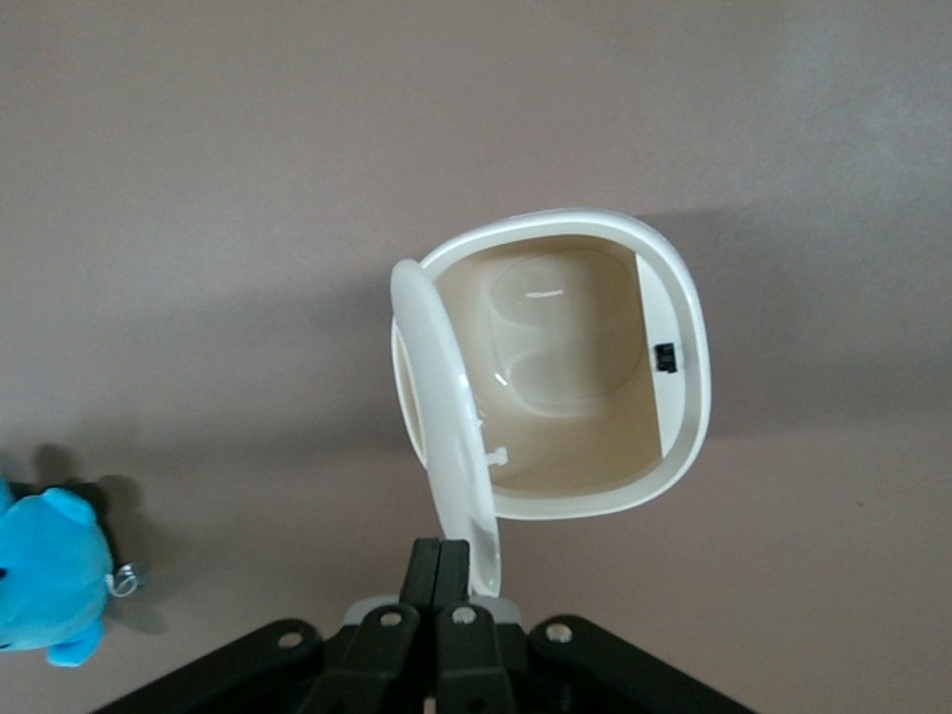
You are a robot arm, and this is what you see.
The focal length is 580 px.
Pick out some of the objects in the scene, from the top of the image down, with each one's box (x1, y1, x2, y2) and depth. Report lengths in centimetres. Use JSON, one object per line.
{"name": "white plastic trash bin", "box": [391, 210, 711, 595], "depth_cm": 36.4}
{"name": "blue plush toy", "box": [0, 480, 113, 666], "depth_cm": 45.2}

